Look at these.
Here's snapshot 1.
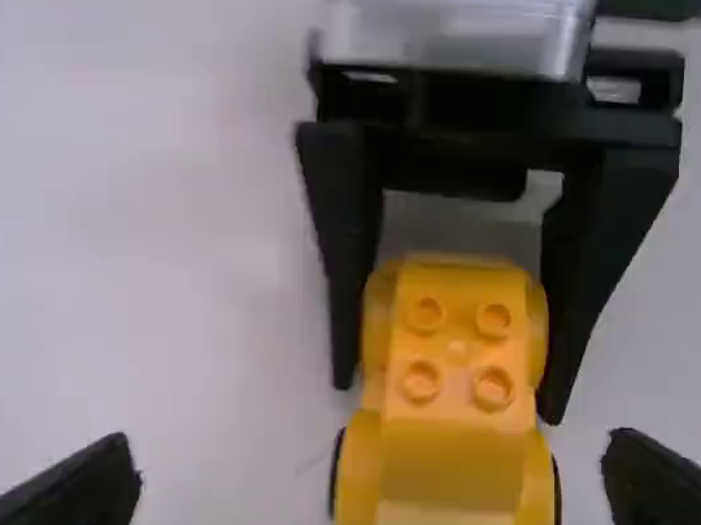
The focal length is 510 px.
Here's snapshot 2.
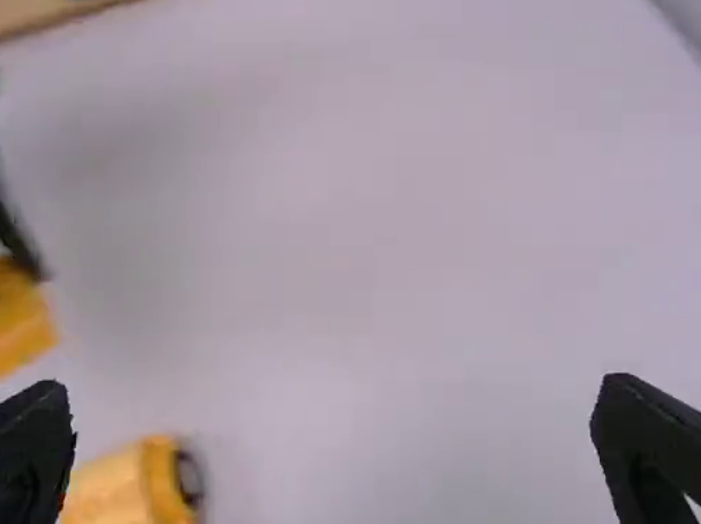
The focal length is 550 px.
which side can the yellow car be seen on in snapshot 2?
left
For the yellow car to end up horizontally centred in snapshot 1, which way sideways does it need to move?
left
